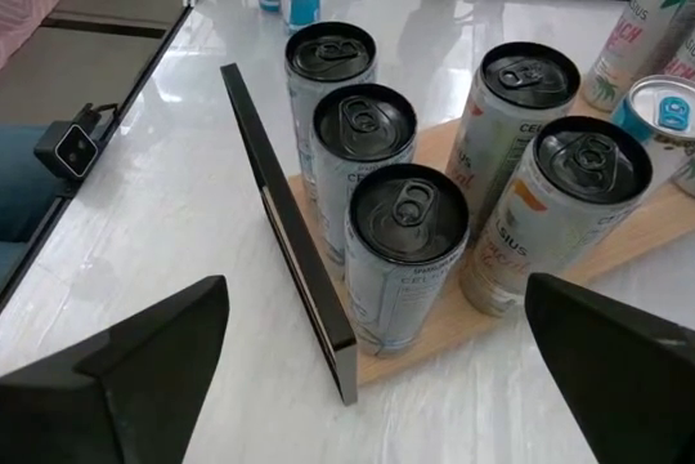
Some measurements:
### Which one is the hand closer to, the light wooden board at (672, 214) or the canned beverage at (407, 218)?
The canned beverage sits closer.

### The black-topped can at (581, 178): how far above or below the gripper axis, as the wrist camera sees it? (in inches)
Move 0.4 inches up.

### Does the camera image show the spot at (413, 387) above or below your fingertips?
In the camera image, the spot at (413, 387) is below the fingertips.

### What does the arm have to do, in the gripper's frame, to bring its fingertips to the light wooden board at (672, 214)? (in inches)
Go 11.0 inches right, 2.2 inches down and 9.8 inches forward.

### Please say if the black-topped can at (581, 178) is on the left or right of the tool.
It's right for the black-topped can at (581, 178).

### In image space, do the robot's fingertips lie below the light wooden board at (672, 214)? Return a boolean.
True.

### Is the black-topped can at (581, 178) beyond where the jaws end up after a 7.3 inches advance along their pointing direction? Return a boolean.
False

